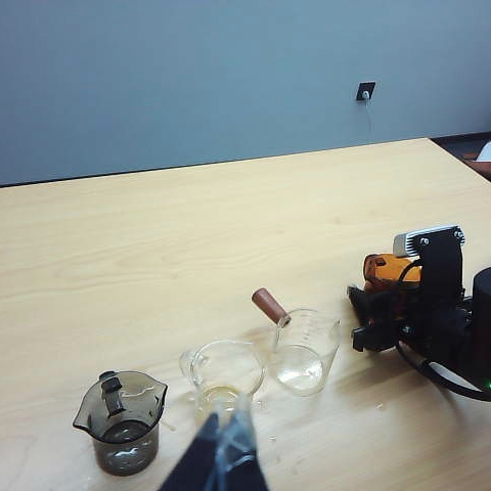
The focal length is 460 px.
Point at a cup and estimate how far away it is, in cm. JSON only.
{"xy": [224, 370], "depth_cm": 45.0}
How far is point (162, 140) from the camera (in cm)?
192.5
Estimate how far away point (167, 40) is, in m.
1.678
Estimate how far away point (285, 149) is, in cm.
225.7
